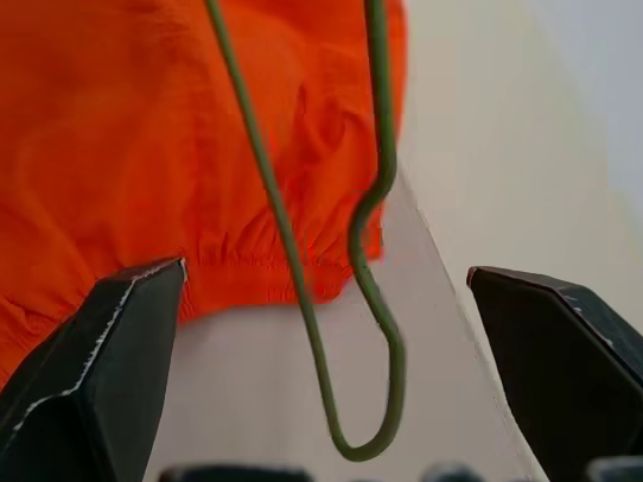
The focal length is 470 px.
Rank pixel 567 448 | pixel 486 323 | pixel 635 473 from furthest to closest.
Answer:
pixel 486 323, pixel 567 448, pixel 635 473

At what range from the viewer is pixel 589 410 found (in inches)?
2.65

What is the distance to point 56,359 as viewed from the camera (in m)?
0.06

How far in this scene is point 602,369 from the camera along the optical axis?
6.5 centimetres

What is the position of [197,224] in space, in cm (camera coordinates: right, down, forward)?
(-5.8, -0.7, 21.5)

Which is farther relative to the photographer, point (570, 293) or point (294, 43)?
point (294, 43)

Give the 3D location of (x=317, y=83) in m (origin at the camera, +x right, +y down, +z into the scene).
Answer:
(-0.003, -0.088, 0.262)

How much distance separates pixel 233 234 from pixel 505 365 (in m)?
0.15

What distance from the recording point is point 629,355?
0.06 m

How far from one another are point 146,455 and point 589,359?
0.07m

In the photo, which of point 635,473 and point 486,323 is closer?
point 635,473

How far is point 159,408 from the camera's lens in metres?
0.08

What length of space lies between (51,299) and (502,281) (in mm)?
162

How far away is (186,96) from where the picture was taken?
0.23 m

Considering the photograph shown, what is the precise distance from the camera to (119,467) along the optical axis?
0.06 m

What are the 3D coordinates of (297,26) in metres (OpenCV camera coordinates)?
(-0.015, -0.128, 0.279)

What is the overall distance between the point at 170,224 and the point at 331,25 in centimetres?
16.1

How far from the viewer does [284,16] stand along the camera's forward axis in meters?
0.28

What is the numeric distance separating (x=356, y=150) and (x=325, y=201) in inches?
1.41

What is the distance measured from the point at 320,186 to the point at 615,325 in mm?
188

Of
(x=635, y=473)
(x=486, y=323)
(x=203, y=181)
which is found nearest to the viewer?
(x=635, y=473)

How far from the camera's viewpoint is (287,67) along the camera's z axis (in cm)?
25.8
